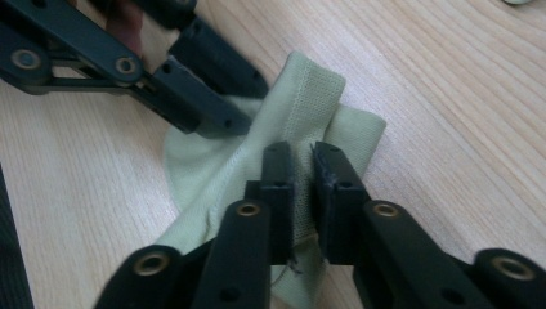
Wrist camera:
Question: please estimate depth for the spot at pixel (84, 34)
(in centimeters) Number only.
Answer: 7.7

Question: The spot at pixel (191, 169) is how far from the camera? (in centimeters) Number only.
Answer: 11.8

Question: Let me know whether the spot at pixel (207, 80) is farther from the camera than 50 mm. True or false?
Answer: true

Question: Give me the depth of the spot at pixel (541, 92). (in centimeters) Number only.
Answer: 12.1

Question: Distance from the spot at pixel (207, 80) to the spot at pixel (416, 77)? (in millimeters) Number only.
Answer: 94

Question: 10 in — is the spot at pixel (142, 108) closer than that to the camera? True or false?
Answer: true

